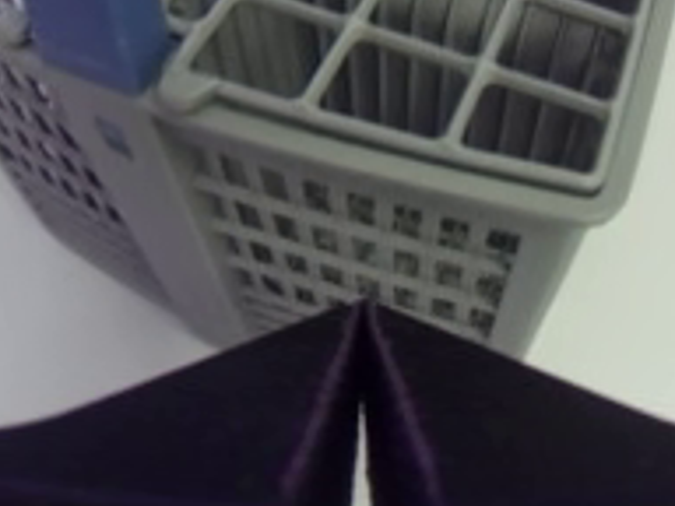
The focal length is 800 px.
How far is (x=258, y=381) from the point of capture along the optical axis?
2.84 inches

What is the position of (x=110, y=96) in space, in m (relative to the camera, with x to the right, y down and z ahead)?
(-0.033, -0.022, 0.112)

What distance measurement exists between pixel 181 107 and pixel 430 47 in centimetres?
3.7

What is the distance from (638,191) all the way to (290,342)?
178mm

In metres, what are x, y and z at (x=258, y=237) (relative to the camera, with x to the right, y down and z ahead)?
(-0.014, -0.003, 0.139)

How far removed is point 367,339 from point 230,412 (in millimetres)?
30

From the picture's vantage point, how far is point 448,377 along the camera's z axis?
73 millimetres

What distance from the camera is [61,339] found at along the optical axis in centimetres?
22.1

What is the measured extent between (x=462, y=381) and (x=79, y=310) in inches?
6.89

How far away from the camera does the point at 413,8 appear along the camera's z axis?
0.115 metres

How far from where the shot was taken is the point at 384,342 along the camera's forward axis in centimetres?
8.5

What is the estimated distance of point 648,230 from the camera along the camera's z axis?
0.225 m

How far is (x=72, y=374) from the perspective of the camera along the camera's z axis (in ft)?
0.708

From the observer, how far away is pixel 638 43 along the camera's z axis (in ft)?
0.350

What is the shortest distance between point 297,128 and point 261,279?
2.18 inches

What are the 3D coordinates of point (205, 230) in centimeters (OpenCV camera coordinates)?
(-2.4, -0.4, 14.2)

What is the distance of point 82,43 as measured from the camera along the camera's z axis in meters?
0.104
